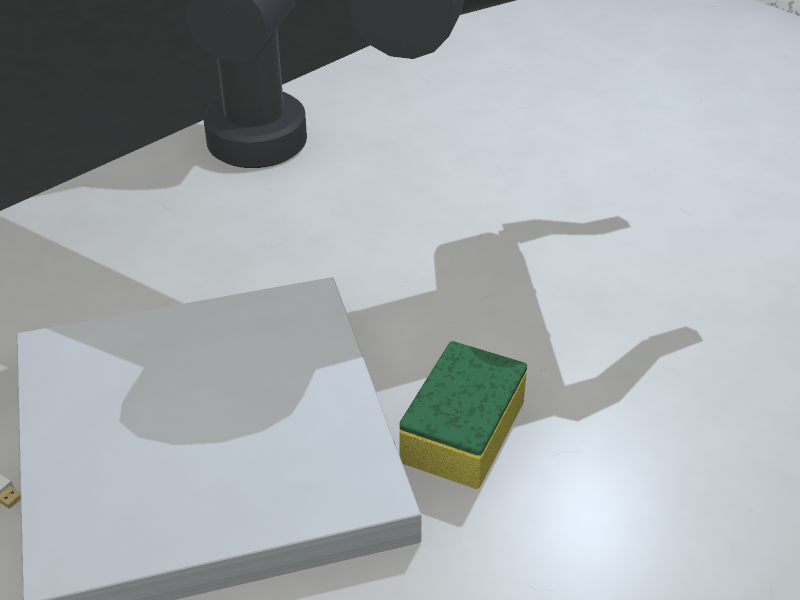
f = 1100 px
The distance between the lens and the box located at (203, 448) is 0.731 m.
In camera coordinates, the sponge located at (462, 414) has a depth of 0.738 m.
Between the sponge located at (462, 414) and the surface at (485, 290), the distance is 0.184 m.
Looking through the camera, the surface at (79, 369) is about 0.789 m away.
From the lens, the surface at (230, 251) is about 0.940 m away.
